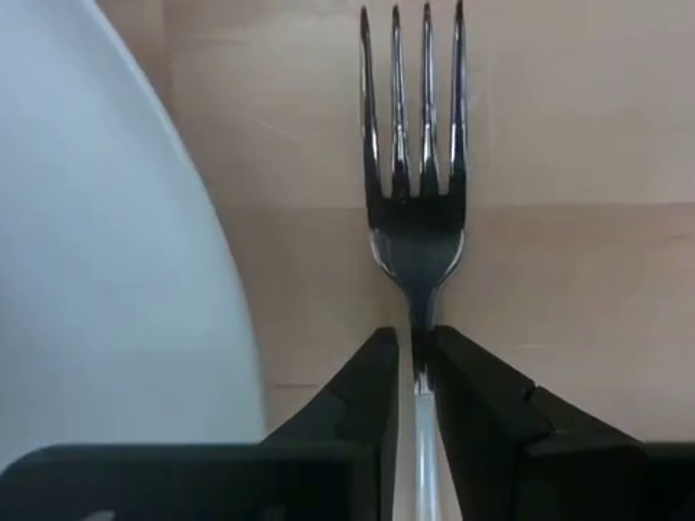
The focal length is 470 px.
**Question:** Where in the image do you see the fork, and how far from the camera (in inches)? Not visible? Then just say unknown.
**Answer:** x=417, y=238, 4 inches

